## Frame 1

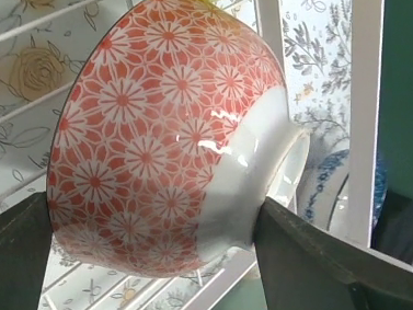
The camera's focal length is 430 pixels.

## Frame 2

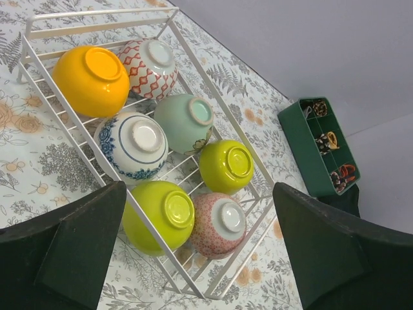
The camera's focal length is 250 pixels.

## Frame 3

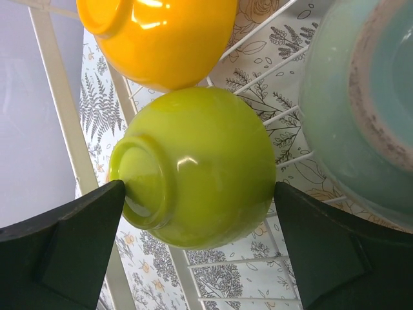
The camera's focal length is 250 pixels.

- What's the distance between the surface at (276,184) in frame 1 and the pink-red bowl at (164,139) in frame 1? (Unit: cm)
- roughly 5.2 centimeters
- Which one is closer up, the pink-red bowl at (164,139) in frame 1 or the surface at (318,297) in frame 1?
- the surface at (318,297) in frame 1
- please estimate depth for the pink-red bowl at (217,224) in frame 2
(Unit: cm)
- roughly 39.2 centimeters
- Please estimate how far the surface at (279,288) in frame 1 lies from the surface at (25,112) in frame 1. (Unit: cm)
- roughly 14.3 centimeters
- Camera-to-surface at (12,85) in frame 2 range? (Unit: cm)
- roughly 36.5 centimeters
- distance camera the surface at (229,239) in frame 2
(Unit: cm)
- roughly 39.5 centimeters
